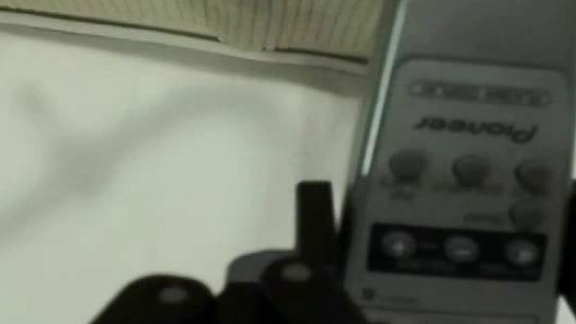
**Say the depth of the spot at (x=441, y=210). Round it.**
Its depth is about 15 centimetres.

**If I drew a straight line from the spot at (x=441, y=210) to the spot at (x=152, y=55), how long would it be? Round it.**
I'd say 28 centimetres.

**Compared with the spot at (x=68, y=275), is the spot at (x=497, y=258) farther from the camera?**
no

**distance camera the spot at (x=462, y=177)
Round it.**
Maybe 15 centimetres.

**How much is the distance from the spot at (x=497, y=258) to the spot at (x=68, y=275)? Round it.**
Estimated: 29 centimetres.

